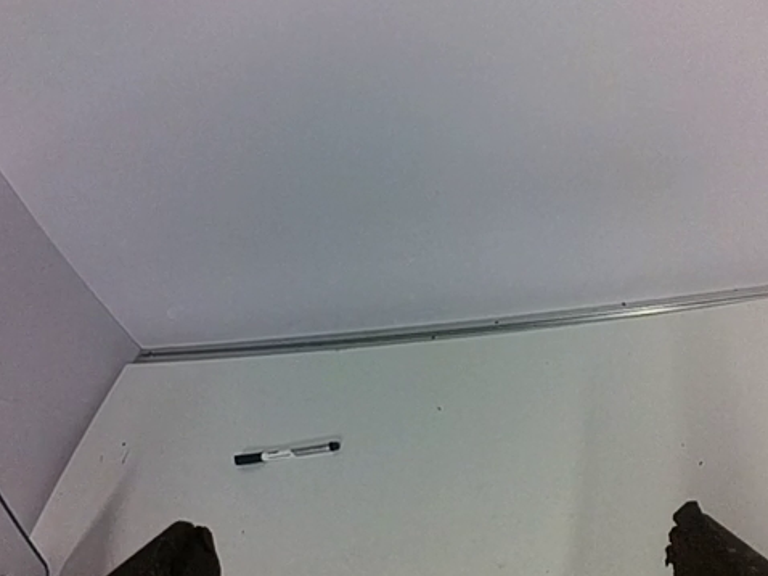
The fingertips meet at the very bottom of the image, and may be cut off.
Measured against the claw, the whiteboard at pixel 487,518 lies right.
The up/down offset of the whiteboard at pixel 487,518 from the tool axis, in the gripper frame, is 12 inches down.
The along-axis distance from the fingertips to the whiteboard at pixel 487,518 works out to 10 inches.
